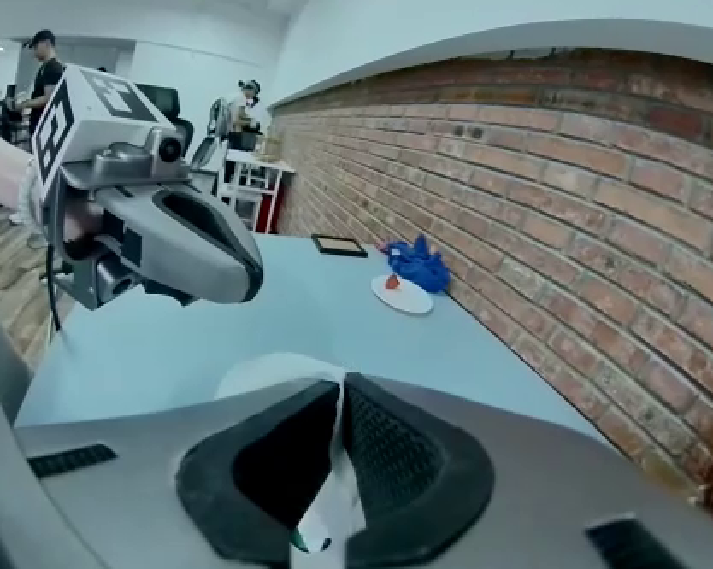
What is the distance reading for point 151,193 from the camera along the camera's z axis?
0.422 ft

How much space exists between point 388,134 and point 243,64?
391.5 cm

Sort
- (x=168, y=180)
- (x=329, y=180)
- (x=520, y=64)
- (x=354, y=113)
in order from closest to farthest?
(x=168, y=180) < (x=520, y=64) < (x=354, y=113) < (x=329, y=180)

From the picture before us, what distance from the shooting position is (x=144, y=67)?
242.4cm

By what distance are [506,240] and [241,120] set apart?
2952 mm

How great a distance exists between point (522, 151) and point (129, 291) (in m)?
0.858

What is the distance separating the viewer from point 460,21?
44.4 centimetres

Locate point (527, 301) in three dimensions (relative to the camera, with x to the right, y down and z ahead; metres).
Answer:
(0.376, 0.046, 0.517)

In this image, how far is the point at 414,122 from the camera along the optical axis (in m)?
0.823

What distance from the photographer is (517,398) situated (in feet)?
1.348

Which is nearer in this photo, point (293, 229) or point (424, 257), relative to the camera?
point (424, 257)

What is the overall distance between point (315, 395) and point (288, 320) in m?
0.353

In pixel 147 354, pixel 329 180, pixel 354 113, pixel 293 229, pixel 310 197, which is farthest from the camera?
pixel 293 229

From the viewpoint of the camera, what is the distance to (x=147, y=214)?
4.50 inches

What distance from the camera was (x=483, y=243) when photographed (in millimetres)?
616

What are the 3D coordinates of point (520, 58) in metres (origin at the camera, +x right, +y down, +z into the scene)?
(0.436, -0.563, 0.451)

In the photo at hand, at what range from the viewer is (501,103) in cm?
52.7

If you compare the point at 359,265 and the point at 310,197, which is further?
the point at 310,197

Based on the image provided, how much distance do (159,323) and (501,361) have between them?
623 mm

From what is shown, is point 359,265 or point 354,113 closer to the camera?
point 359,265

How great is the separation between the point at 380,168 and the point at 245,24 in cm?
430.5

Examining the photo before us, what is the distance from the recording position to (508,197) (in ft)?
1.799

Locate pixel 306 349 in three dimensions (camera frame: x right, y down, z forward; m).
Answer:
(-0.075, 0.100, 0.390)
